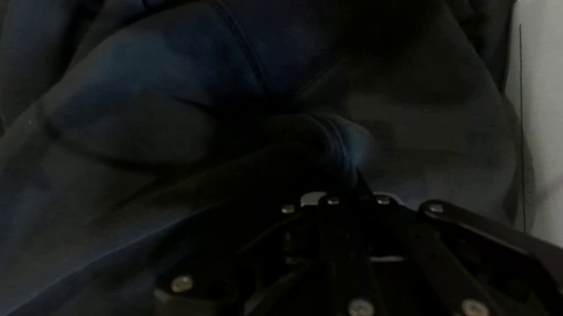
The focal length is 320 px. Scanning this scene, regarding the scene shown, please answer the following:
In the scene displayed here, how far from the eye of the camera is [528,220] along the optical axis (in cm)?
24.6

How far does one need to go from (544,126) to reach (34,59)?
35.4 centimetres

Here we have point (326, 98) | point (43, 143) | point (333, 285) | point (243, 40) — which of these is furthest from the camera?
point (326, 98)

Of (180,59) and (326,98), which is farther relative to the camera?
(326,98)

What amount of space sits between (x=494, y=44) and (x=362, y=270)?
25.8 centimetres

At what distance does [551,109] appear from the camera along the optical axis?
9.00 inches

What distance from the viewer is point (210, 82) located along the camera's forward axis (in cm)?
20.6

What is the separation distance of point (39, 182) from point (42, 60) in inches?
3.67

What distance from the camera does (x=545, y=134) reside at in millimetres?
234

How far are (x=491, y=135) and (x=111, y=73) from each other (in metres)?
0.247

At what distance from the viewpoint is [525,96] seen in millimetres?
251

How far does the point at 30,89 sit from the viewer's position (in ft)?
0.690

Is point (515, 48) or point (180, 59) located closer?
point (180, 59)

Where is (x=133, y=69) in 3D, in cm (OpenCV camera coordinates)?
(-8.5, -5.1, 18.4)

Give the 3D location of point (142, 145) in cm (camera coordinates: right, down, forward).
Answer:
(-7.9, -0.7, 18.1)

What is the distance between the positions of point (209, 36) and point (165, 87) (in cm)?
4.1

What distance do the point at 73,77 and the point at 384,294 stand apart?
7.29 inches

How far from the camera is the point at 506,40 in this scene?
0.260 meters

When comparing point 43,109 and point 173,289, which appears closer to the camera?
point 173,289

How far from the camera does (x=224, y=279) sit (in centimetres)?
8.8

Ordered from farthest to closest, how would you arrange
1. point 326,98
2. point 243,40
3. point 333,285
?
point 326,98
point 243,40
point 333,285

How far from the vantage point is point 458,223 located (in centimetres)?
11.3

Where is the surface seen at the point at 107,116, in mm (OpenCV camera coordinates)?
(-98, -24, 180)
